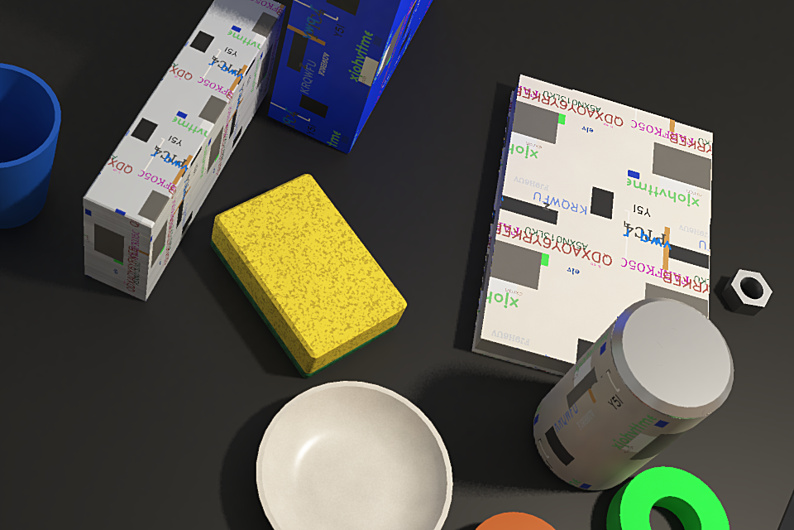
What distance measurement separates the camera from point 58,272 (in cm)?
61.0

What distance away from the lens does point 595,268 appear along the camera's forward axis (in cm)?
67.7

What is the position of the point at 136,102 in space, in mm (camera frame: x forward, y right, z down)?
(680, -164, -103)

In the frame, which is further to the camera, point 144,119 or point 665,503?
point 665,503

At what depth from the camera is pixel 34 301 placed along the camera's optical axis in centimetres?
59.8

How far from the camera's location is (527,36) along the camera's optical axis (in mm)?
790

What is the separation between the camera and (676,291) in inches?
26.90

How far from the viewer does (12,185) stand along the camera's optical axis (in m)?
0.569

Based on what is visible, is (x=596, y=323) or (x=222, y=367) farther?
(x=596, y=323)

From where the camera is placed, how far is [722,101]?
805mm

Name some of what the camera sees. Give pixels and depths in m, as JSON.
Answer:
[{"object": "nut", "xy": [753, 286], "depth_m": 0.717}, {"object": "bowl", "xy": [353, 463], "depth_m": 0.592}]

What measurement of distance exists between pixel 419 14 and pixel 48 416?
35.9 cm

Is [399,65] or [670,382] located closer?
[670,382]

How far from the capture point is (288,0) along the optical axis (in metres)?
0.752

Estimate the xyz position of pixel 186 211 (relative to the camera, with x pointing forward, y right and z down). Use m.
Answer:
(0.615, -0.120, -0.031)

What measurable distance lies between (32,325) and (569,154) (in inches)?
14.04

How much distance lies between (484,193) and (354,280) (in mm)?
136

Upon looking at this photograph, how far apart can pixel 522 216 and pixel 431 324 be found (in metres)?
0.095
